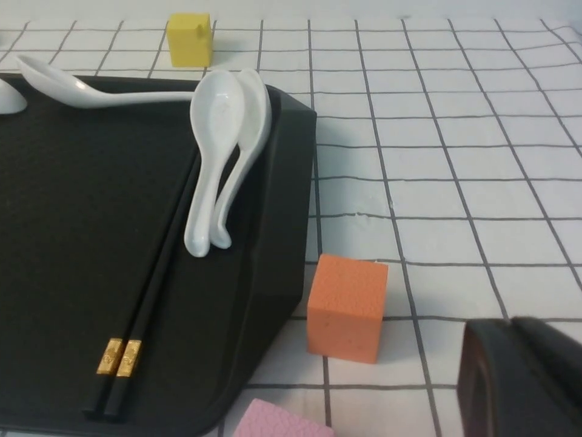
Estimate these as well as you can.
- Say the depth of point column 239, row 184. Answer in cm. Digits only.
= 33.2
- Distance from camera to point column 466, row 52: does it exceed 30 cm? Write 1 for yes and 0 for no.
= 1
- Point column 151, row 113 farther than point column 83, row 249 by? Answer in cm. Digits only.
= 10.3
